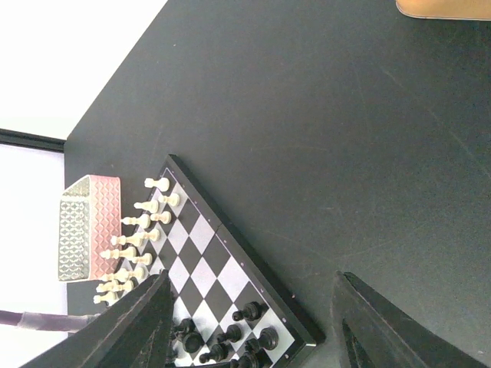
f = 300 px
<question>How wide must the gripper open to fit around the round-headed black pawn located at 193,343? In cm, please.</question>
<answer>2.0</answer>
